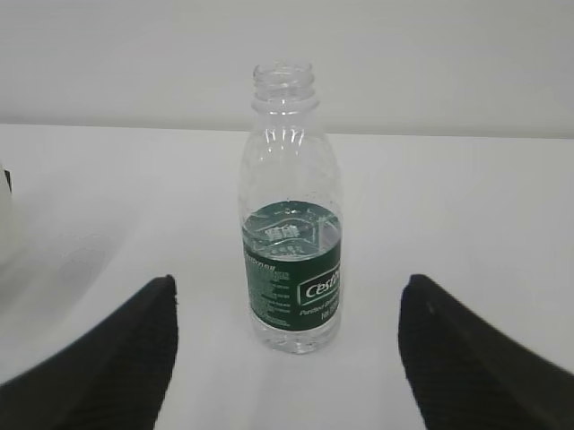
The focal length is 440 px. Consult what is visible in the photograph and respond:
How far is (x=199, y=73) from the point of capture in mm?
546

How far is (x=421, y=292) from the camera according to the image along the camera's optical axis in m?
0.103

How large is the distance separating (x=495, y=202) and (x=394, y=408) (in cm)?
24.9

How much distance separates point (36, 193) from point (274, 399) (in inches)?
14.37

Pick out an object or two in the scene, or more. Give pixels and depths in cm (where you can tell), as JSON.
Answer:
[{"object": "bottle", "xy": [291, 233], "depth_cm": 24.9}, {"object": "cup", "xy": [4, 225]}]

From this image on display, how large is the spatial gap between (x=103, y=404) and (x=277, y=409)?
209 millimetres

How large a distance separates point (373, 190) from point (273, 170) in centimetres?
23.3

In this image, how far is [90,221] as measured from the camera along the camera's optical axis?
0.436m

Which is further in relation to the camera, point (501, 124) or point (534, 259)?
point (501, 124)

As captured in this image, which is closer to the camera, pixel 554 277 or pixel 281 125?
pixel 281 125

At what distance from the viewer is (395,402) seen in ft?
0.857

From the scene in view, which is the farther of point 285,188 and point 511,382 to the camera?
point 285,188

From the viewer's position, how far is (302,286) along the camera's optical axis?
0.855 ft

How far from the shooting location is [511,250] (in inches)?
14.44

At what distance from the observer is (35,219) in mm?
444

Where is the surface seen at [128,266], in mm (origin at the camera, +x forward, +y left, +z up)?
(378, 137, -58)

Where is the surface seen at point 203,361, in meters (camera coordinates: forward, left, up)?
(0.295, 0.057, -0.108)

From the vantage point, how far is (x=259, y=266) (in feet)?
0.855
